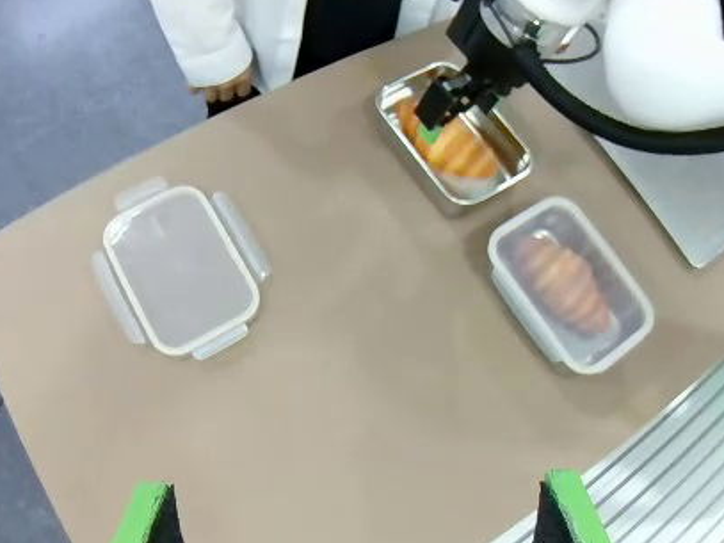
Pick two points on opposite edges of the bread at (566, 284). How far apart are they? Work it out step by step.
Real size ≈ 14.3 cm
Edges: (522, 240), (609, 327)
Apparent size = √((609 − 522)² + (327 − 240)²) = 123 px
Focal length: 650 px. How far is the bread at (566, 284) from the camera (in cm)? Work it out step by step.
Distance from the camera = focal length × real size / apparent size = 650 × 14.3 / 123 = 75.6 cm
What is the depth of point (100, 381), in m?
0.656
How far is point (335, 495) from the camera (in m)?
0.644
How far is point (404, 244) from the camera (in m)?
0.738
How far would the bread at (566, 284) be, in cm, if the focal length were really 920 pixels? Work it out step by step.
Distance from the camera = focal length × real size / apparent size = 920 × 14.3 / 123 = 107.0 cm
